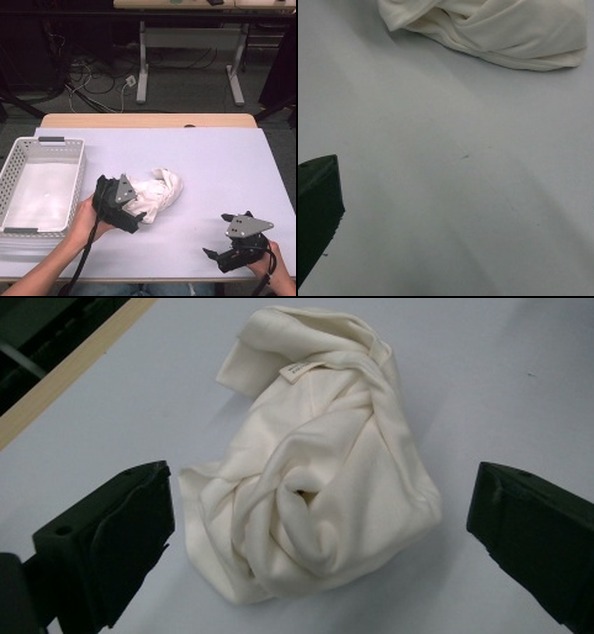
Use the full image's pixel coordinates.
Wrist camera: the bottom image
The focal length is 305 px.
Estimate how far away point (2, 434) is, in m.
0.33
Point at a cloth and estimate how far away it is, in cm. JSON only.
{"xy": [315, 466], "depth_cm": 13.5}
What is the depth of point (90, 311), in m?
1.50
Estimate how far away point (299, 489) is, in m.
0.13
